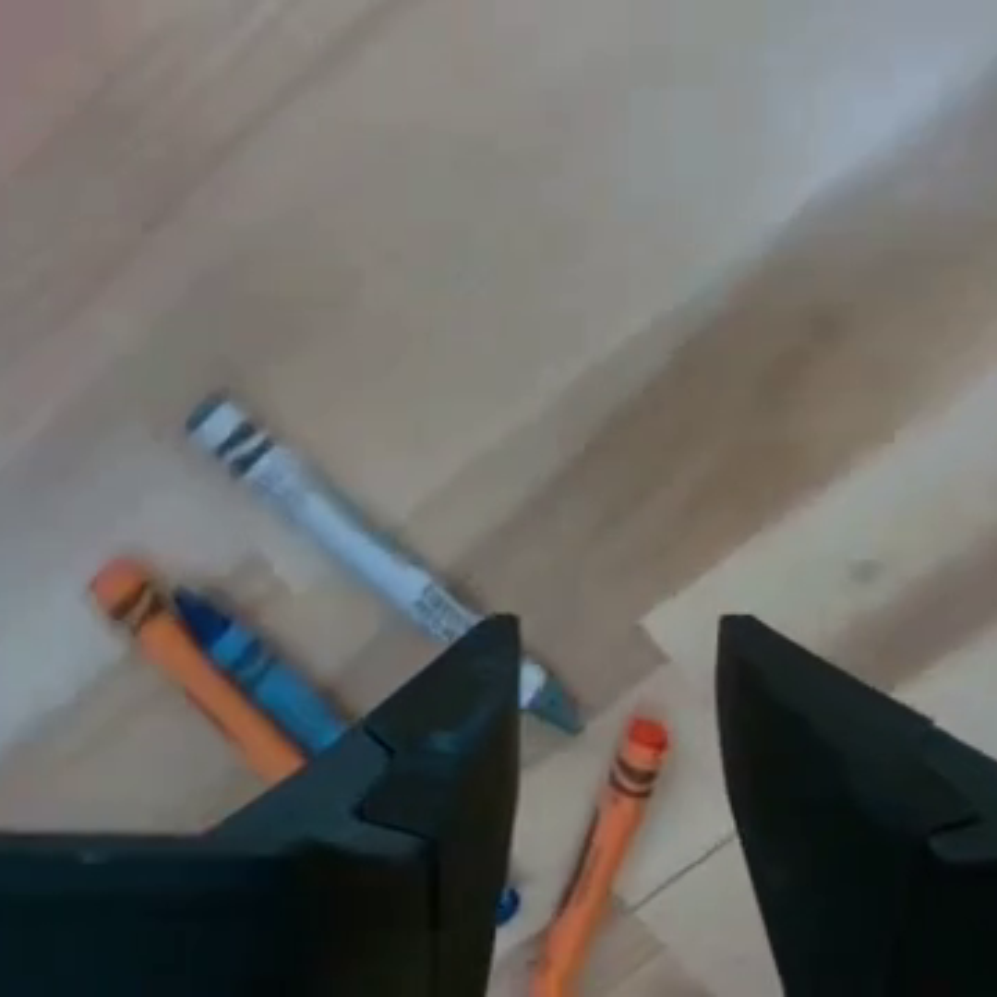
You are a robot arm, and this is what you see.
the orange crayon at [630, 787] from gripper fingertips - 8 cm
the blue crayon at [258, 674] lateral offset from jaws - left: 7 cm
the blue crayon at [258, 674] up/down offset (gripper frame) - down: 3 cm
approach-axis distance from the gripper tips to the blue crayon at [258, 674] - 5 cm
